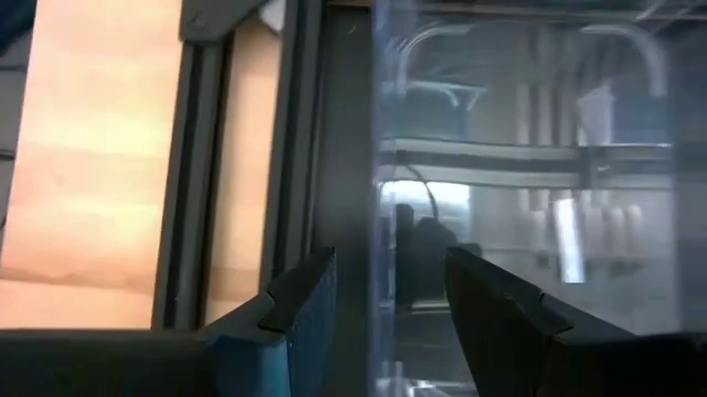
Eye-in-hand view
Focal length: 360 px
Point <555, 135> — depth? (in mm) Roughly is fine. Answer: 197 millimetres
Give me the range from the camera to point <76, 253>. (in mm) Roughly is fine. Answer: 205 millimetres
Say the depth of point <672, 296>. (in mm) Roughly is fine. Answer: 189 millimetres
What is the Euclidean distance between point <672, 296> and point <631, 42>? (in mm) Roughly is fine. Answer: 143 millimetres
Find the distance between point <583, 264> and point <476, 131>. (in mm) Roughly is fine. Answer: 92 millimetres
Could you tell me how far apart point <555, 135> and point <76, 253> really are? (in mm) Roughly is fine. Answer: 281 millimetres
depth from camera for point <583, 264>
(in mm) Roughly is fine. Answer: 191 millimetres
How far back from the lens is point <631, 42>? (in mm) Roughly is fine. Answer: 203 millimetres
